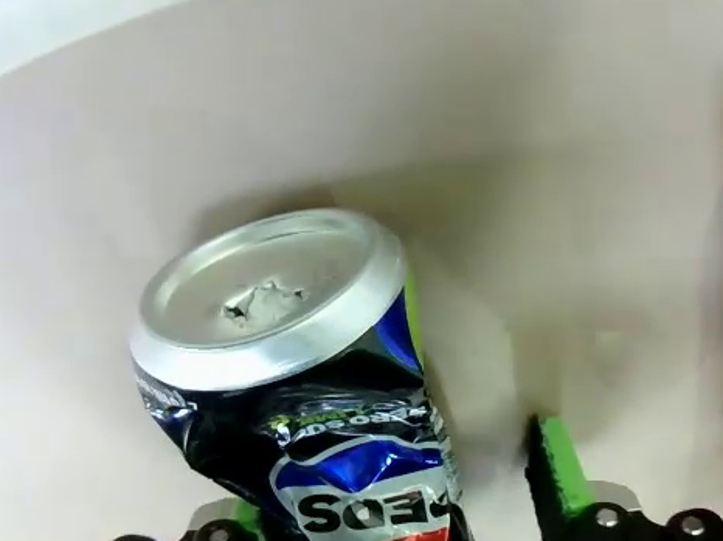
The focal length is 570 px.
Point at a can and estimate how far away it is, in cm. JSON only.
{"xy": [278, 360], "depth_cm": 8.7}
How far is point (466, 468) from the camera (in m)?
0.155
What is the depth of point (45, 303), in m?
0.126
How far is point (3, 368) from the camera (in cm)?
13.7
